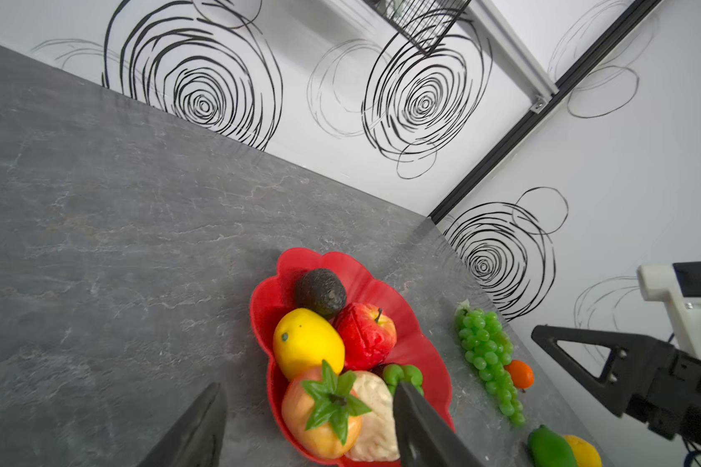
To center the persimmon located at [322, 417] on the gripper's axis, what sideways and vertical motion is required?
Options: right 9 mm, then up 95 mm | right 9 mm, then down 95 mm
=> right 9 mm, then down 95 mm
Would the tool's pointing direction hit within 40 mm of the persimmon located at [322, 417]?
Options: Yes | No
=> No
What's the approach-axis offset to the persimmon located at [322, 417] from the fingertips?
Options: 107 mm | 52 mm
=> 52 mm
